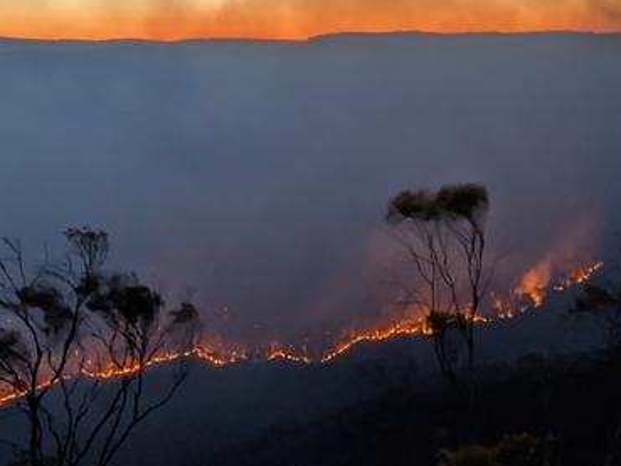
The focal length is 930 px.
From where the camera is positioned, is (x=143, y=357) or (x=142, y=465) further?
(x=142, y=465)

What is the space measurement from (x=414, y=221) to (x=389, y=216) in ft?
2.04

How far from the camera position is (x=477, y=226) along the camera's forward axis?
21.3m

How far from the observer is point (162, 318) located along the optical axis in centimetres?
2264

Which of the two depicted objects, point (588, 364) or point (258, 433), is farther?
point (258, 433)

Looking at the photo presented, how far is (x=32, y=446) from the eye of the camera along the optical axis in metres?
17.3

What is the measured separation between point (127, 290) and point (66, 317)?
158cm

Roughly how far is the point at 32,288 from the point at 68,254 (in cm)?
103

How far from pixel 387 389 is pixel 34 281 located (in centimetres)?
4832

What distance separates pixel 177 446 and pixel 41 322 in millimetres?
58398

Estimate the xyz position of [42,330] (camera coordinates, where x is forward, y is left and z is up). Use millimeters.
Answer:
(19592, 5615, -2050)

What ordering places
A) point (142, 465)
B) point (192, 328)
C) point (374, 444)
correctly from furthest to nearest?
point (142, 465), point (374, 444), point (192, 328)

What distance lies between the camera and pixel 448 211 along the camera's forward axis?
21698mm

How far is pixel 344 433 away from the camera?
183ft

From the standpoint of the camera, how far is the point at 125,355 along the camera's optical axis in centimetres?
1992

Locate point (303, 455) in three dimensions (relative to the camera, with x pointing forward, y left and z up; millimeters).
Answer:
(55478, 401, -13311)

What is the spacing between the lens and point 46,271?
58.4 feet

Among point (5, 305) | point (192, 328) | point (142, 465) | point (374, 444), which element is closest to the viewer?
point (5, 305)

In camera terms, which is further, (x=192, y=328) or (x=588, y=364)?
(x=588, y=364)

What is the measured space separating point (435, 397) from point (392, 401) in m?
3.68

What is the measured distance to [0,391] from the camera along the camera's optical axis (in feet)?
66.7

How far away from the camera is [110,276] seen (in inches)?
752

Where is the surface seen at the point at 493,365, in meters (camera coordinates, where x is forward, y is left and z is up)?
(63.46, -12.61, -9.14)
